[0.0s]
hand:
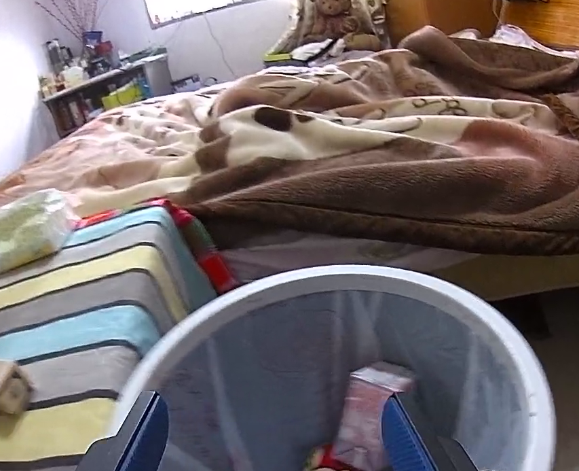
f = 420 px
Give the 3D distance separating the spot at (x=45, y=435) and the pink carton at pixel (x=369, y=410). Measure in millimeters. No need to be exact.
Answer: Approximately 214 mm
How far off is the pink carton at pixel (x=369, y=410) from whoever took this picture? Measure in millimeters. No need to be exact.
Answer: Approximately 257 mm
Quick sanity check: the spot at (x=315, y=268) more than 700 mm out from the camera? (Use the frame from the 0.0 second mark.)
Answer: No
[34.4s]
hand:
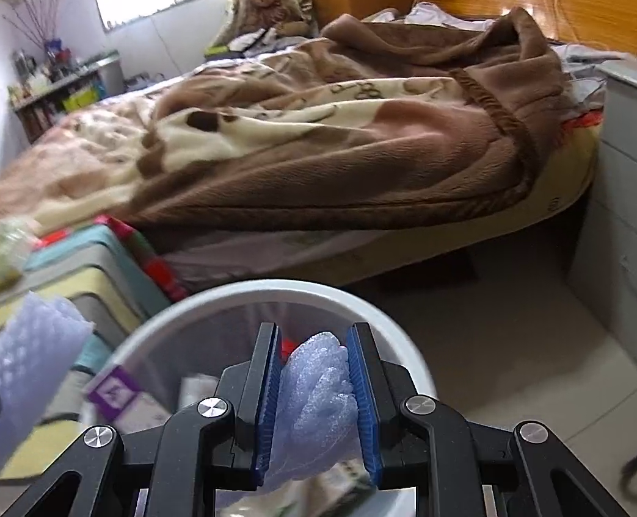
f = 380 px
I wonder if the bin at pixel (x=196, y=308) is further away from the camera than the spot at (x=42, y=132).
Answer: No
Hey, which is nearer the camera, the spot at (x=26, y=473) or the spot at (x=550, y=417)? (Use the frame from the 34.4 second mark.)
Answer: The spot at (x=26, y=473)
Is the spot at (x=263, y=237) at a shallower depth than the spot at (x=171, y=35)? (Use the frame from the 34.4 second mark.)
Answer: Yes
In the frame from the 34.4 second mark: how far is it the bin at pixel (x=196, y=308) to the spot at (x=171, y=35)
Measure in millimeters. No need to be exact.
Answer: Approximately 2558 mm
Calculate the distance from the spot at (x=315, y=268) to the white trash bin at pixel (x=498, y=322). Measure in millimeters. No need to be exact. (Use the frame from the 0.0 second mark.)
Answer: Approximately 132 mm
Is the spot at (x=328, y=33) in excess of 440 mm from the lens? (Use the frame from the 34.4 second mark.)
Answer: Yes
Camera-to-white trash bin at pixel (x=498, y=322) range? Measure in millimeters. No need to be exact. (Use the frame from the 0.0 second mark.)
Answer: Approximately 217 mm
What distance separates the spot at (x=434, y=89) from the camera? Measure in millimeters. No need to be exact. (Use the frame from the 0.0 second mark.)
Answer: Approximately 911 mm
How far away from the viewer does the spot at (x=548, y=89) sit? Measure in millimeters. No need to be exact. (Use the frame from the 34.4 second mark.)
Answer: Approximately 519 mm
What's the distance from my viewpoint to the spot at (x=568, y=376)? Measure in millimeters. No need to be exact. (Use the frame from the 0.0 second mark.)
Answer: Approximately 684 mm
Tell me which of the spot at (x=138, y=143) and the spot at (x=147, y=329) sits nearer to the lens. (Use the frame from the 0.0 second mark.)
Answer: The spot at (x=147, y=329)
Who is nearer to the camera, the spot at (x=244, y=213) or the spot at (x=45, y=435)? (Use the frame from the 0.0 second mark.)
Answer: The spot at (x=45, y=435)
